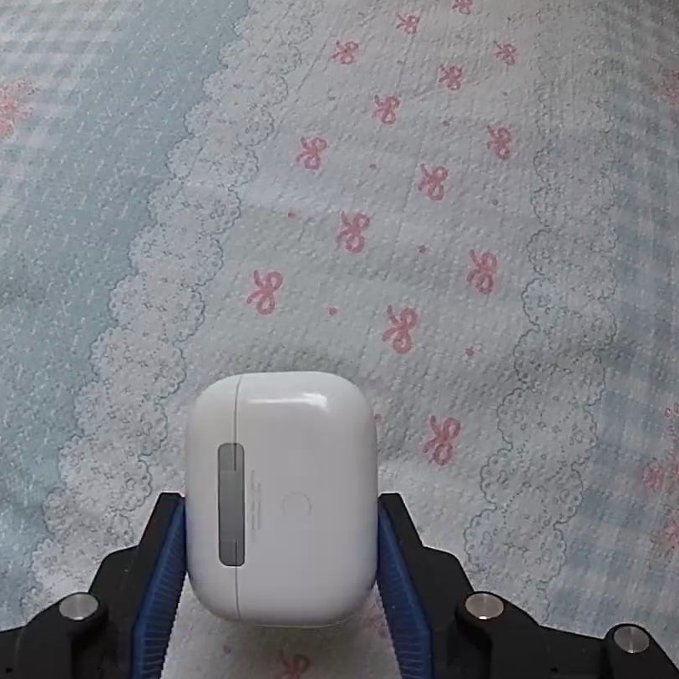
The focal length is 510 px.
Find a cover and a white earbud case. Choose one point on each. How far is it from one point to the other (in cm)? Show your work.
Cover: at (359, 143), depth ≈ 18.5 cm
White earbud case: at (281, 498), depth ≈ 10.2 cm
Gap in the image plane ≈ 12.1 cm
Depth gap = 18.5 - 10.2 = 8.3 cm
Distance = sqrt(gap in the image plane^2 + depth gap^2) = sqrt(12.1^2 + 8.3^2) = 14.7 cm
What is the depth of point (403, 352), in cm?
16.8
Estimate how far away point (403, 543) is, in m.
0.09
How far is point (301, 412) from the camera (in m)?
0.11
